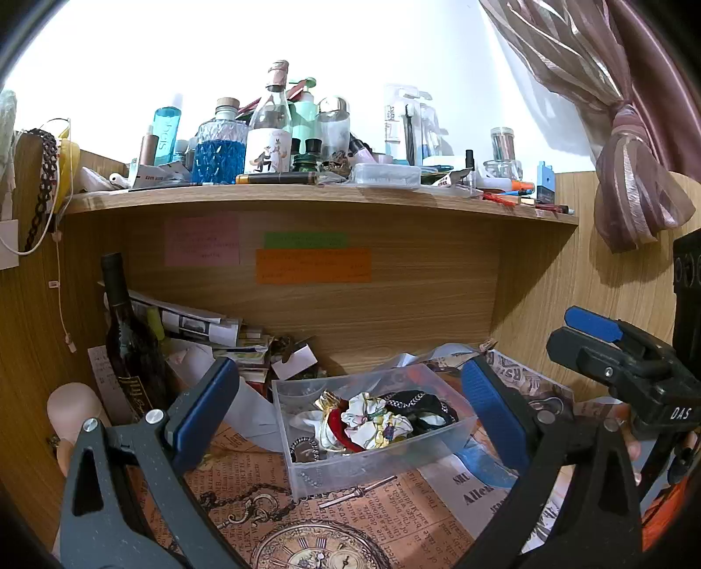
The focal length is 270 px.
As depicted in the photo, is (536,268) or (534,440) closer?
(534,440)

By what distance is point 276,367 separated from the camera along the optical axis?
0.415 metres

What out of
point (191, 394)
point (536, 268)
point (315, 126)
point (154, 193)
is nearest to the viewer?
point (191, 394)

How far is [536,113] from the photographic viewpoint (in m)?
0.408

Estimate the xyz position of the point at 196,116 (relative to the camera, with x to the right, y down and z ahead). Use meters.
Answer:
(-0.287, -0.311, 0.371)

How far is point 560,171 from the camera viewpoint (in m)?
0.393

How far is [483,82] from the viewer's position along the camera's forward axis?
471mm

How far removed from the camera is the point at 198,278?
427 mm

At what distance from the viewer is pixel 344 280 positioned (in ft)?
1.619

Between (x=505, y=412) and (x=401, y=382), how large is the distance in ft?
1.372

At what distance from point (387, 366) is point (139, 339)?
1.517 ft

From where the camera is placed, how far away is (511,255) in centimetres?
52.4

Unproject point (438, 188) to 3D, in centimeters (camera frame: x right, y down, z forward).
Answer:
(9.9, -10.5, 27.7)

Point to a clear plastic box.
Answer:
(307, 475)

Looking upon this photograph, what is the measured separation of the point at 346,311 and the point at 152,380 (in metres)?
0.357

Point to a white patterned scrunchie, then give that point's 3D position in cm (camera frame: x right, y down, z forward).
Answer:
(377,423), at (3.1, 15.9, 27.6)

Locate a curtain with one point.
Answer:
(631, 175)

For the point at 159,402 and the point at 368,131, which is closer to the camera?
the point at 159,402

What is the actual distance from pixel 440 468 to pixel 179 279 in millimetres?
517

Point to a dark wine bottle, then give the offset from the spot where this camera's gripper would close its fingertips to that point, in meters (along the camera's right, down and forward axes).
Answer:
(127, 342), offset (-0.242, 0.030, 0.083)

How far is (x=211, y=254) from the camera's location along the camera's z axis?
0.425 meters
